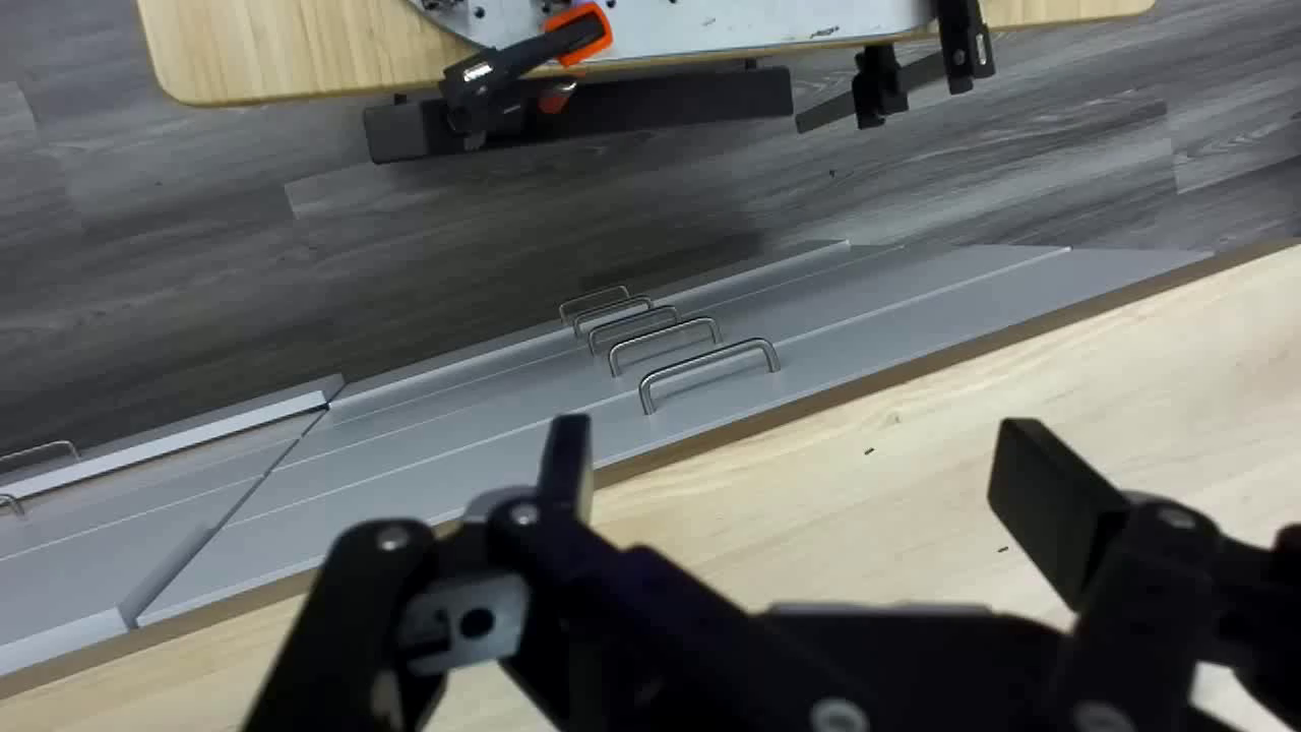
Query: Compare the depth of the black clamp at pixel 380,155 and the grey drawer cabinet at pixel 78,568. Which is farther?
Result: The black clamp
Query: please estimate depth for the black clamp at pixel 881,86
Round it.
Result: About 58 cm
